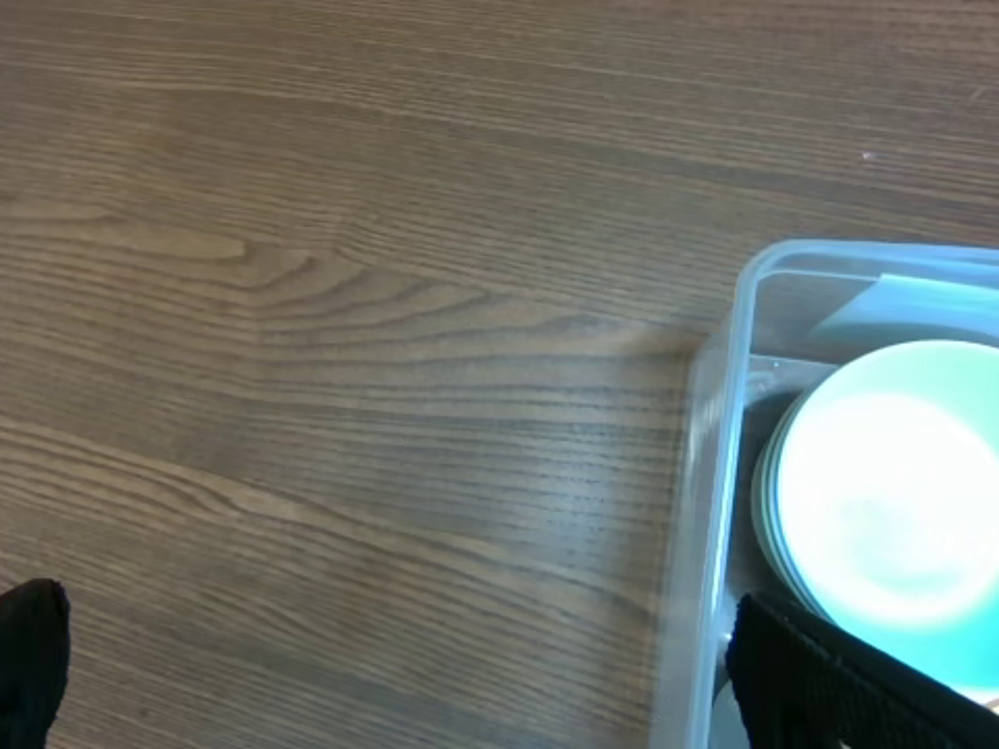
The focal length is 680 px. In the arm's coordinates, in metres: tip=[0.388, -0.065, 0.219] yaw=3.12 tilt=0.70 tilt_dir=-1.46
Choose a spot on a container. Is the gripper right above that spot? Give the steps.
Container: pixel (841, 300)
Going straight down, the gripper lands at: (457, 563)
Error right in the image ≈ 0.146 m
Error up in the image ≈ 0.098 m
Image right, in the arm's axes = (cos(yaw), sin(yaw)) = (cos(3.12), sin(3.12)) = (-1.000, 0.022)
Image up, in the arm's axes = (-sin(yaw), cos(yaw)) = (-0.022, -1.000)
Move = error right * image right + error up * image up = 0.146 * (-1.000, 0.022) + 0.098 * (-0.022, -1.000) = (-0.148, -0.095) m
Goal = tip + move = (0.388, -0.065) + (-0.148, -0.095) = (0.240, -0.160) m
Length of the move = sqrt((-0.148)^2 + (-0.095)^2) = 0.176 m
Lined up (within 0.02 m)? 0.176 >= 0.02, so no
